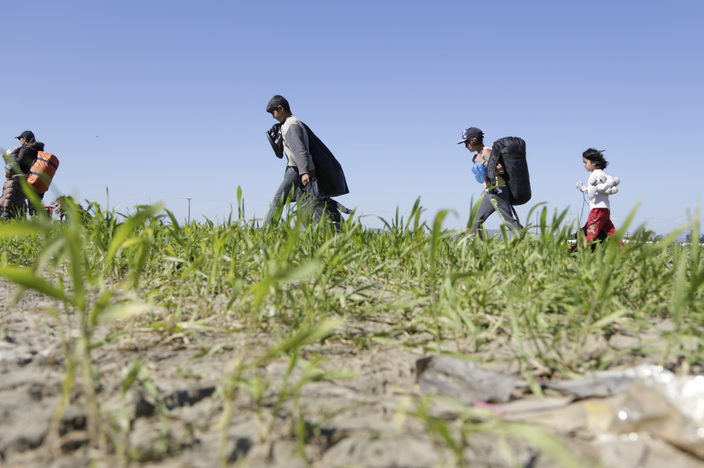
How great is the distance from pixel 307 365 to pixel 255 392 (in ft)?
0.85

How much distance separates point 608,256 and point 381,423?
1.18 metres

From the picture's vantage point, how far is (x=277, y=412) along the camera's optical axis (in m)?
1.24

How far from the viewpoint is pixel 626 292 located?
212 cm

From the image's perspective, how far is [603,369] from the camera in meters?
1.52

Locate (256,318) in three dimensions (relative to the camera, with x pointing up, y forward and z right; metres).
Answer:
(-0.29, 1.70, -0.32)

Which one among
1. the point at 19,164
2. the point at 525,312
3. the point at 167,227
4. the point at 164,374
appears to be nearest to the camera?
the point at 164,374

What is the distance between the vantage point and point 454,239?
11.4 feet

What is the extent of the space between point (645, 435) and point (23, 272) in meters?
1.38

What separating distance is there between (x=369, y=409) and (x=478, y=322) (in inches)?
31.5

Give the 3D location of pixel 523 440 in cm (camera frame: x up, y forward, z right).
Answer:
(-46, 113, 39)

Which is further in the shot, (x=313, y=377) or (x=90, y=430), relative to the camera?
(x=313, y=377)

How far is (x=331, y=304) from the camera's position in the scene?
2016mm

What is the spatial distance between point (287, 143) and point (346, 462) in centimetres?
458

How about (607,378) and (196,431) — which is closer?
(196,431)

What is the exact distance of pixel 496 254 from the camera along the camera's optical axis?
8.88ft

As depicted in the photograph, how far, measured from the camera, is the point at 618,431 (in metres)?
1.15

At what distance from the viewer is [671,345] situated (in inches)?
61.6

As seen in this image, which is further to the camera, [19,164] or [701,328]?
[19,164]

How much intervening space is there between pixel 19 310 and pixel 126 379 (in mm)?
1282

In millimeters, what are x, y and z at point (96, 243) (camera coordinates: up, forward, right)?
(-52, 2647, -1359)

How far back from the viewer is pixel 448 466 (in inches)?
38.9

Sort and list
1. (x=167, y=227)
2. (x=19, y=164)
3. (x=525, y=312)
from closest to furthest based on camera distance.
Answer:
(x=525, y=312), (x=167, y=227), (x=19, y=164)
